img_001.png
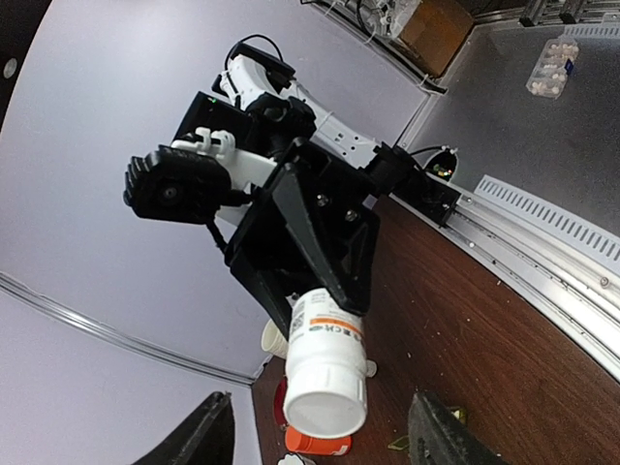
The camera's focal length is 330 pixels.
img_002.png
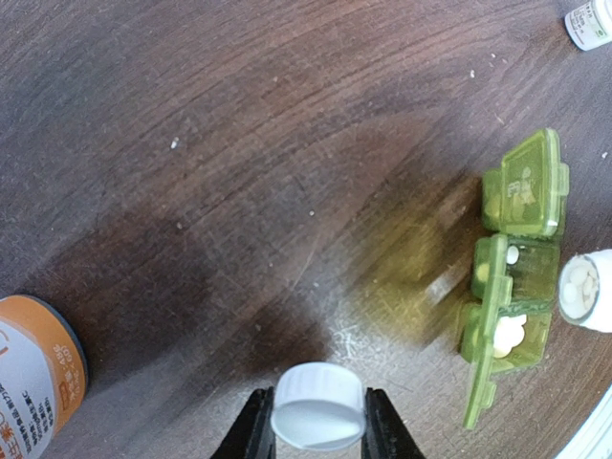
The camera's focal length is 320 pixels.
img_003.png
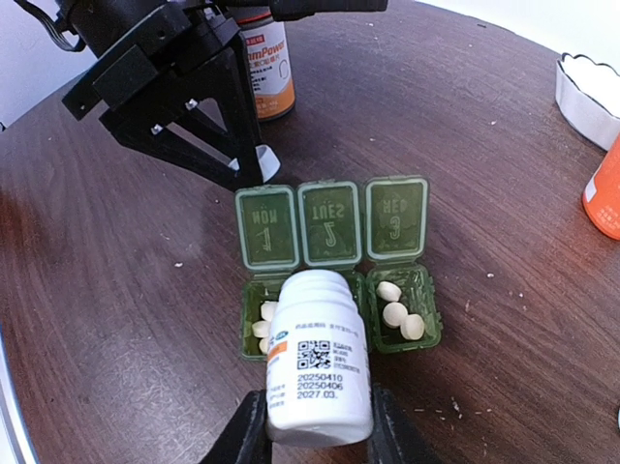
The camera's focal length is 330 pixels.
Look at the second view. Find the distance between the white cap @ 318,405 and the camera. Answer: Roughly 7.8 centimetres.
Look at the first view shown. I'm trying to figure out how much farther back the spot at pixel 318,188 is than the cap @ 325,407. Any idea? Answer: The spot at pixel 318,188 is farther by 7.3 centimetres.
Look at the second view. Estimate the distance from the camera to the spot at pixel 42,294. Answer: I'd estimate 9.3 centimetres.
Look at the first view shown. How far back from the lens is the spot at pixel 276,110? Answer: Roughly 29.8 centimetres.
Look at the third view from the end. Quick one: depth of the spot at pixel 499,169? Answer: 47.4 centimetres, roughly.
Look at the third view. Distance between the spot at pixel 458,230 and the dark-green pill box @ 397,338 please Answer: My estimate is 8.0 centimetres.
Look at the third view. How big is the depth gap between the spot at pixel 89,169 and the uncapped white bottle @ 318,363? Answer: The spot at pixel 89,169 sits 17.3 centimetres further back.
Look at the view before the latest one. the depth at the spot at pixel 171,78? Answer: The depth is 9.9 centimetres.
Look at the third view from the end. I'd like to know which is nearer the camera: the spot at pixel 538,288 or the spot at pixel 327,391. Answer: The spot at pixel 327,391 is in front.
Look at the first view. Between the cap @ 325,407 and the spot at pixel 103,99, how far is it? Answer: I get 78.0 centimetres.
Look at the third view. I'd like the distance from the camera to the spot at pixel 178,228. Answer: Roughly 20.3 centimetres.
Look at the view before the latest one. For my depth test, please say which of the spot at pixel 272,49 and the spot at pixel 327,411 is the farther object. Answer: The spot at pixel 272,49 sits farther back.
